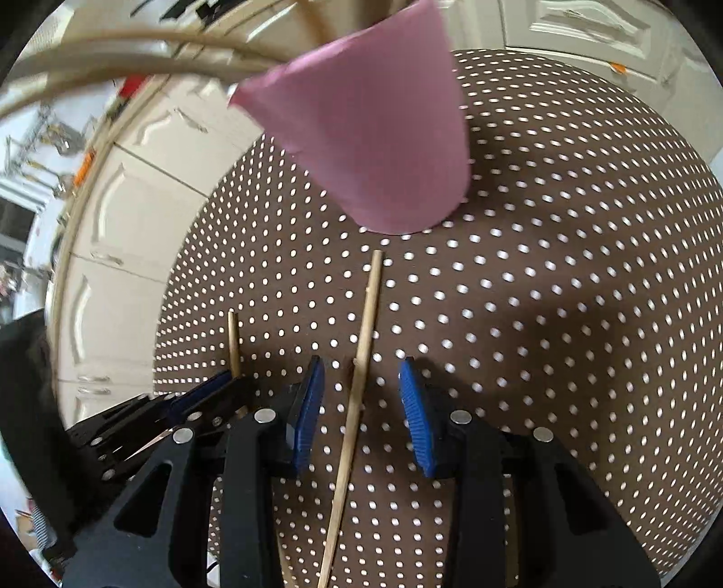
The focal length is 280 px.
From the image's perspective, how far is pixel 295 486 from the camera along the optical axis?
0.135m

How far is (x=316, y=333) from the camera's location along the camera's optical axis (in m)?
0.149

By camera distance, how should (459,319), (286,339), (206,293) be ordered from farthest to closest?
(206,293) > (286,339) > (459,319)

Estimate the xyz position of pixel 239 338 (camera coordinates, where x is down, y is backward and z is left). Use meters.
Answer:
(0.029, -0.172, 0.080)

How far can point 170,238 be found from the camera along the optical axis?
3.019 ft

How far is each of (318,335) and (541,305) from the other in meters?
0.113

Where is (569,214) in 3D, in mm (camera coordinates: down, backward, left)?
(-41, -108, -106)

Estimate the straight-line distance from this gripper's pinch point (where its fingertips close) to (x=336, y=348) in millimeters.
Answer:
21

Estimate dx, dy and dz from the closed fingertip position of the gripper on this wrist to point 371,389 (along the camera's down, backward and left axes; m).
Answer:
(0.010, -0.002, -0.004)

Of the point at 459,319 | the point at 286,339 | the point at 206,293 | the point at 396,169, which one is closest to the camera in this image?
the point at 396,169

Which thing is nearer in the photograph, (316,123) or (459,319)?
(316,123)

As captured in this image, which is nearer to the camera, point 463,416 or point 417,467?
point 463,416

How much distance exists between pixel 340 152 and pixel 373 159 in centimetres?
1.2

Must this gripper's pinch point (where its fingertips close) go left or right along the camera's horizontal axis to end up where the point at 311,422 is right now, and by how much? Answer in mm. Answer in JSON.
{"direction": "left", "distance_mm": 18}

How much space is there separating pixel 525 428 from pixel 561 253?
0.083 meters

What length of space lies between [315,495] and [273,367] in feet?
0.267

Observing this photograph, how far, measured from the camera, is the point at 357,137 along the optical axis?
0.251ft

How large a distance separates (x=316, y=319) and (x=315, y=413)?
6.4 cm

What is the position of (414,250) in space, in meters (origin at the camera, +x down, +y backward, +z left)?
(-0.022, -0.137, -0.027)

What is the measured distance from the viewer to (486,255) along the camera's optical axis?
122 millimetres

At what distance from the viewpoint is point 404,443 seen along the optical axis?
0.391 feet

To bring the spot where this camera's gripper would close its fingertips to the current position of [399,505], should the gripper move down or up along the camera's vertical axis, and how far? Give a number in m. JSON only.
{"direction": "down", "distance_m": 0.071}

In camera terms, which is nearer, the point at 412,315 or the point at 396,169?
the point at 396,169

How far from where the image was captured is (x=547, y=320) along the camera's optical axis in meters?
0.106

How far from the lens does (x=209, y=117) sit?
0.592 meters

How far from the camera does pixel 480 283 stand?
0.121 metres
